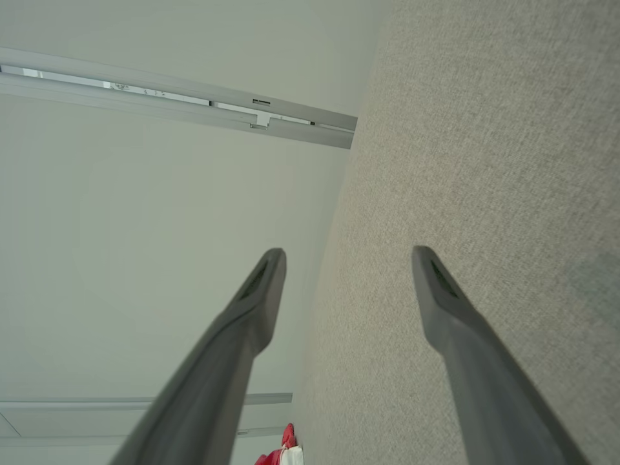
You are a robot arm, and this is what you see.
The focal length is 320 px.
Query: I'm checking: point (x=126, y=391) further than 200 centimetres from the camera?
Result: No
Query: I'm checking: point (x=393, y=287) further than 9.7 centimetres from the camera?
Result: Yes
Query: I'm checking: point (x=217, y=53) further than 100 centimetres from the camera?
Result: No
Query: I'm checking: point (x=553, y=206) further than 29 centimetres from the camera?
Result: No
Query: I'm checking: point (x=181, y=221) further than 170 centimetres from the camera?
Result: No
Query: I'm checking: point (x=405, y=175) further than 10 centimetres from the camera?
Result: Yes
